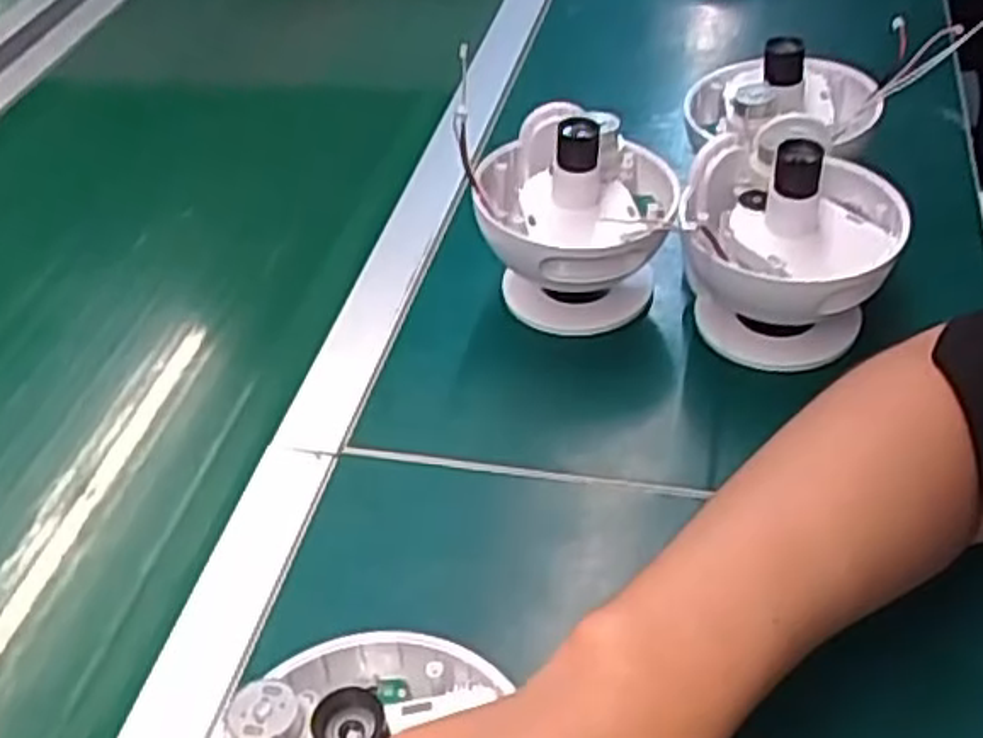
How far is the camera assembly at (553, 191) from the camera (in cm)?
60.6
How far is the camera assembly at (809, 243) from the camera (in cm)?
57.5
